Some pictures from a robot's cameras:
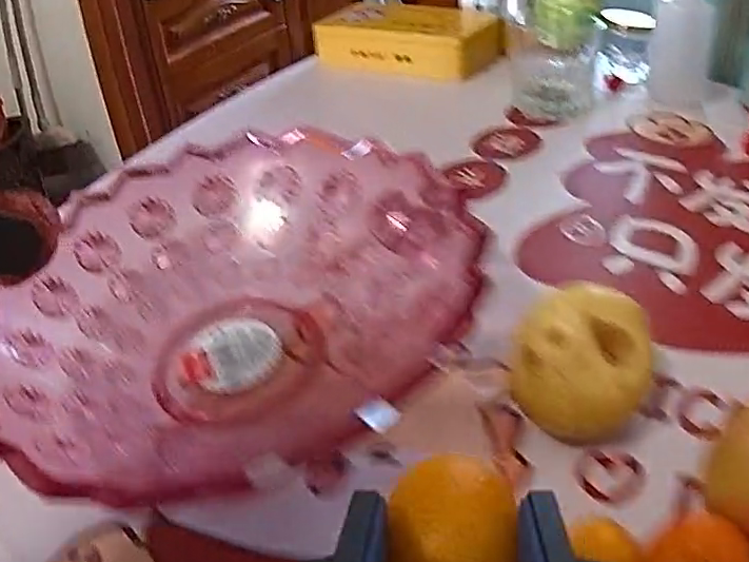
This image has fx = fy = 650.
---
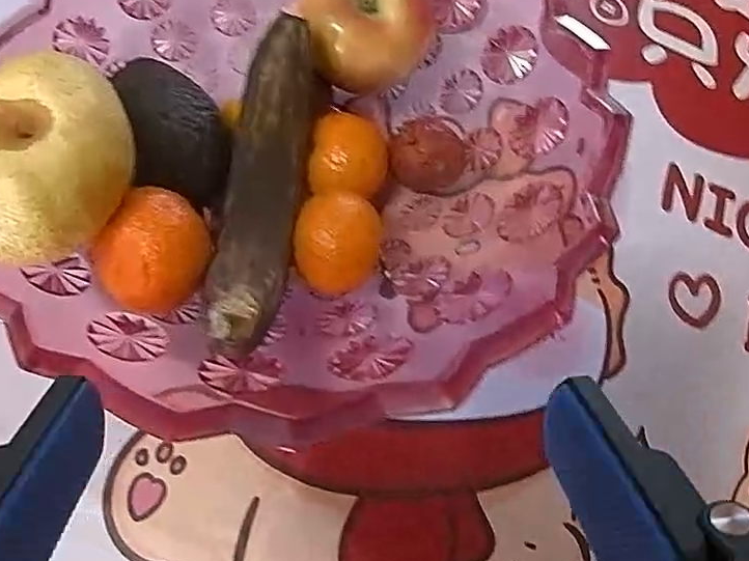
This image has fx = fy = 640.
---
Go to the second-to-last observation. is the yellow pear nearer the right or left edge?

right

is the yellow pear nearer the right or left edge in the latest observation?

left

